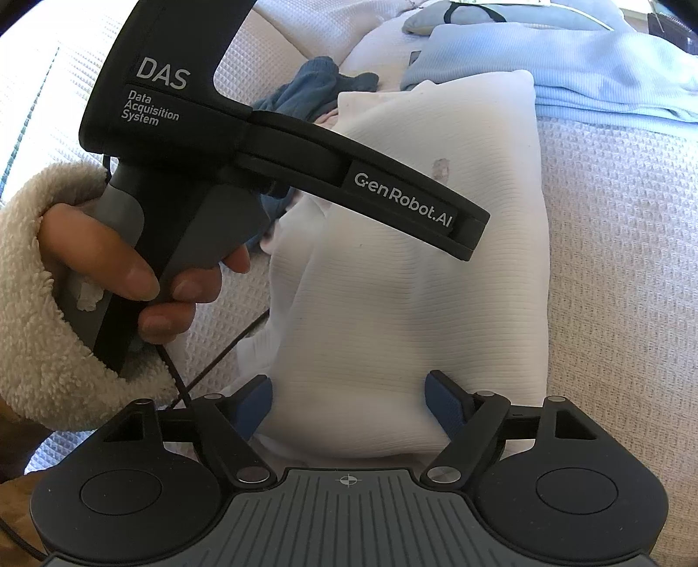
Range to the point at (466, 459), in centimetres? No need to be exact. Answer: Close to 6 cm.
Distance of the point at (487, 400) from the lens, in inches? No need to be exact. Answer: 4 in.
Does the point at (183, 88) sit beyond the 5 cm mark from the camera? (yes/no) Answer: yes
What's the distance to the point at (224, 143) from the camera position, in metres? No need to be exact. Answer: That's 0.08 m.
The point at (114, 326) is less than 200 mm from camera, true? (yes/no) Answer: yes
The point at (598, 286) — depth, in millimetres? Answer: The point at (598, 286) sits about 149 mm away.
